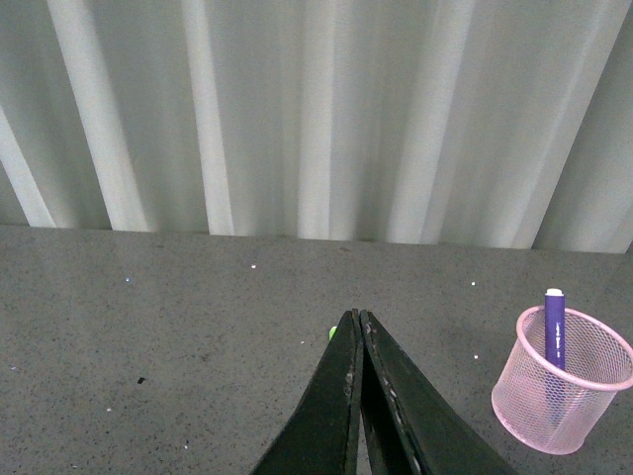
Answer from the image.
Input: Can you tell how far pixel (x=103, y=341) is from the camera?
Output: 43.6 cm.
Input: distance camera pixel (x=574, y=436)
Output: 33.1 cm.
Input: I'm trying to tell which is farther from the camera, pixel (x=588, y=158) or pixel (x=66, y=355).
Output: Pixel (x=588, y=158).
Input: Tell me how far it is between pixel (x=103, y=341) and pixel (x=241, y=282).
Output: 17.9 cm.
Input: i need the depth for pixel (x=225, y=182)
Output: 58.1 cm.
Input: how far pixel (x=574, y=436) from pixel (x=408, y=275)
Output: 28.1 cm.
Input: What's the distance from my viewpoint to pixel (x=241, y=282)?
Output: 53.9 cm.
Input: distance camera pixel (x=408, y=275)
Output: 57.2 cm.
